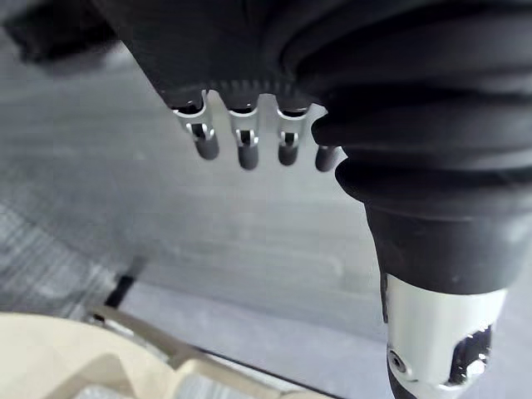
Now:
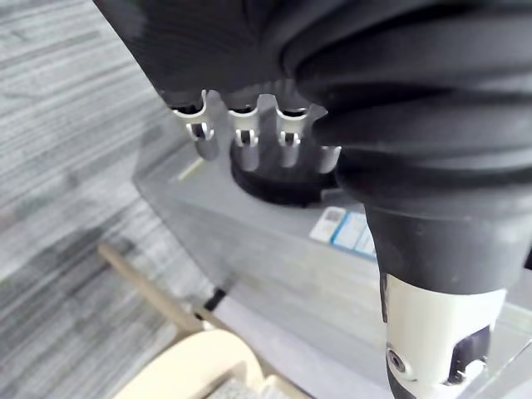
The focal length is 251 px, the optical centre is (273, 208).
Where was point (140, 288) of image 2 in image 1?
out of view
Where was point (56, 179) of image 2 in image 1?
out of view
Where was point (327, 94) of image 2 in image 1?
on the gripper
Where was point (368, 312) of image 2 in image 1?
[272, 216]
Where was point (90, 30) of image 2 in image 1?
out of view
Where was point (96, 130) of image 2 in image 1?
out of view
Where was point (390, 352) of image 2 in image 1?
on the gripper
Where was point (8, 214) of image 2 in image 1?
out of view
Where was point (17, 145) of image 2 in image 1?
out of view
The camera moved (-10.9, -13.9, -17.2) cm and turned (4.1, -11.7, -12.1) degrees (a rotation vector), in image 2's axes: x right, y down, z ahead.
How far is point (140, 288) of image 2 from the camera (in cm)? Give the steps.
In image 1: out of view, so can't triangulate
Depth by eye ≈ 48.7 cm
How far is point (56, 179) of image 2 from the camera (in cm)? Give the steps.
In image 1: out of view, so can't triangulate
Depth by eye ≈ 53.0 cm
